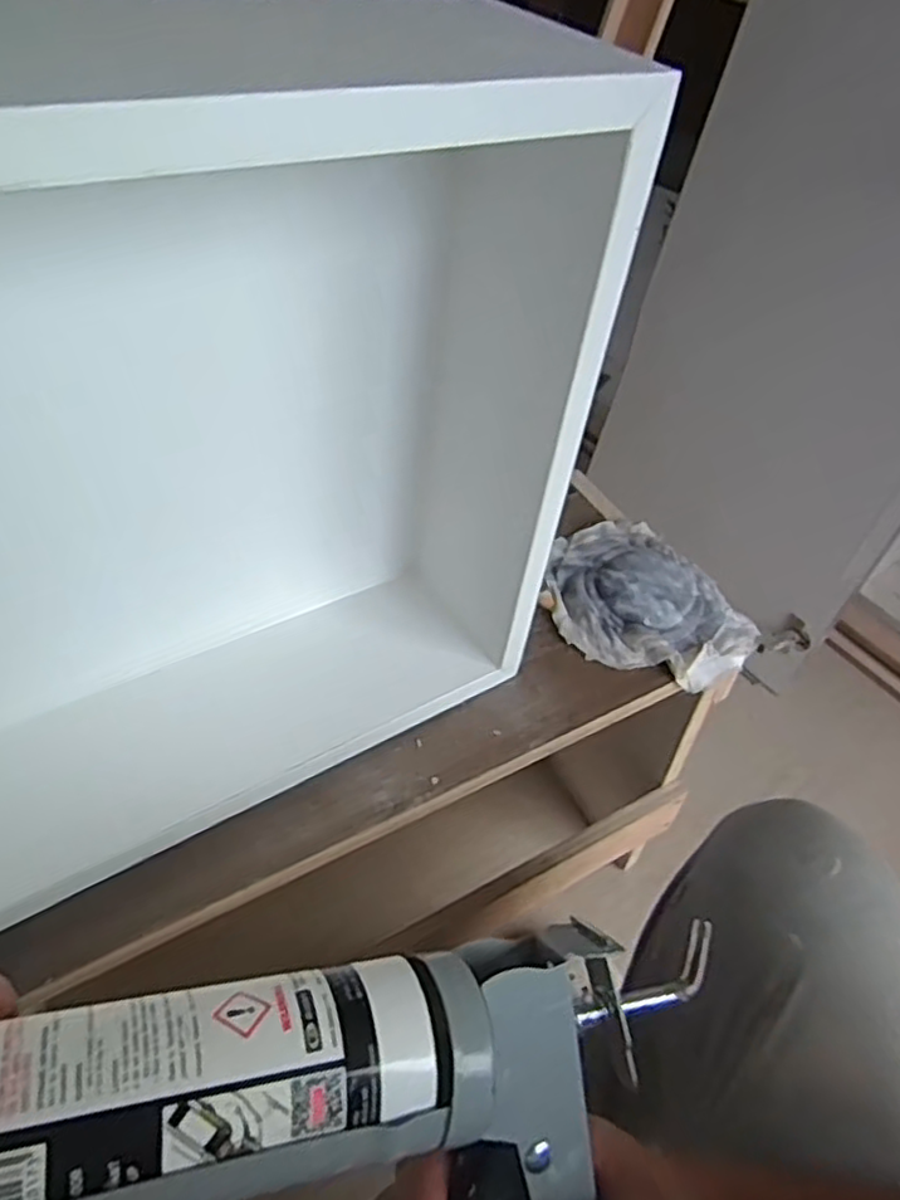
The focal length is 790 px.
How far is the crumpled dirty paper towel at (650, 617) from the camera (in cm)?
66.1
